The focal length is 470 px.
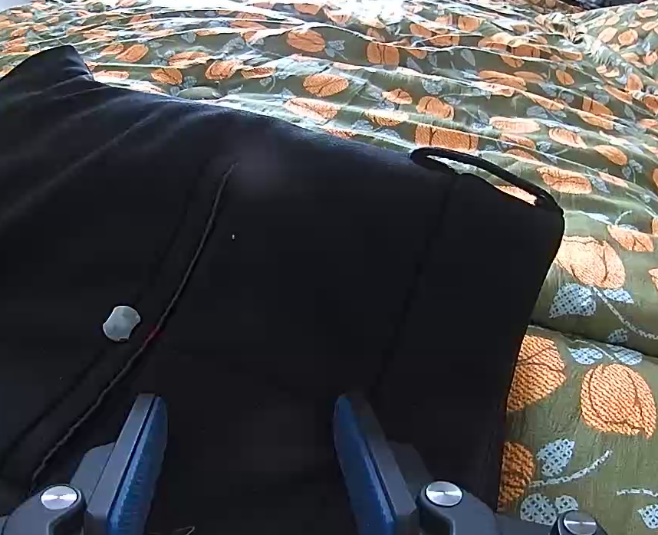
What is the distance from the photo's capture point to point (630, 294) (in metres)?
0.185

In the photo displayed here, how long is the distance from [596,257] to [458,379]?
0.135 meters

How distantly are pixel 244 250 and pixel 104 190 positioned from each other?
0.197 feet

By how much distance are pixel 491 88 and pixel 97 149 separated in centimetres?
37.8

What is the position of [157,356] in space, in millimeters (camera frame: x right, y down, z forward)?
(-47, 25, 123)

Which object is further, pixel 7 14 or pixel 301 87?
pixel 7 14

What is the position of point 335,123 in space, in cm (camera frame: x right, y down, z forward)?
(0.7, -10.4, 33.1)

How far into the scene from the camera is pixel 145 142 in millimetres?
165

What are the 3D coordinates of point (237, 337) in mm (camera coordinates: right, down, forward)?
(-25, 19, 127)

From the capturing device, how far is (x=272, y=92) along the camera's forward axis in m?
0.376

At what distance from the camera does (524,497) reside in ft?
0.380

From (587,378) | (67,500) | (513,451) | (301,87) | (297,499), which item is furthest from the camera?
(301,87)

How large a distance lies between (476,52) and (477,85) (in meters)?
0.123

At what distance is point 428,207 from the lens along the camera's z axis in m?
0.127

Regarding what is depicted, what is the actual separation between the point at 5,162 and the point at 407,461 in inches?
7.69

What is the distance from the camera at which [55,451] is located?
96mm

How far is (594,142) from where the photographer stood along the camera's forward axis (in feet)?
1.141

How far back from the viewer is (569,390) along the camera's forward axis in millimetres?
148

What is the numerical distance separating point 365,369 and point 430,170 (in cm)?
5.8

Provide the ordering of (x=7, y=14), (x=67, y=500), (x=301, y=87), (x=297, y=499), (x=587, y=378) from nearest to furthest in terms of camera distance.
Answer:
(x=67, y=500), (x=297, y=499), (x=587, y=378), (x=301, y=87), (x=7, y=14)

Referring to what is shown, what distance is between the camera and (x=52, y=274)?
13.7cm

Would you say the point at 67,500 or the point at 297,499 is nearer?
the point at 67,500

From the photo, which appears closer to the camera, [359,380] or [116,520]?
[116,520]
